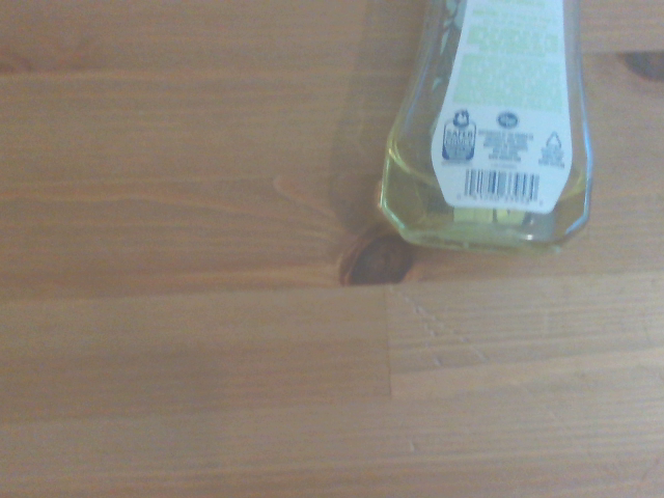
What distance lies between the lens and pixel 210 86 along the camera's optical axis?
0.828ft

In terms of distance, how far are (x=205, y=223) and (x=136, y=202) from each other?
28 mm

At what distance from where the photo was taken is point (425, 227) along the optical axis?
0.771 ft

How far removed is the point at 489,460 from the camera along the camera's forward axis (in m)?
0.245

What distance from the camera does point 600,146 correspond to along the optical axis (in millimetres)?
257

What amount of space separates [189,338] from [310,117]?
0.100m

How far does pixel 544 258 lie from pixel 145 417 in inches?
6.58

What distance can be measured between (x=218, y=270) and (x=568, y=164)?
0.452 feet

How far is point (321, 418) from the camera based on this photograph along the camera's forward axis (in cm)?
24.3

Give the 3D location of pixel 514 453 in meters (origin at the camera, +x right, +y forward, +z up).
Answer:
(0.072, 0.245, -0.077)

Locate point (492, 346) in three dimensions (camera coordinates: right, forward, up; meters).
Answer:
(0.064, 0.248, -0.035)

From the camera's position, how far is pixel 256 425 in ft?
0.793

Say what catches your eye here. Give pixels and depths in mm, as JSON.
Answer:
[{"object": "white label", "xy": [504, 104], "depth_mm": 232}]

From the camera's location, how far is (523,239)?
9.14 inches

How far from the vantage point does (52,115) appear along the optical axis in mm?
249
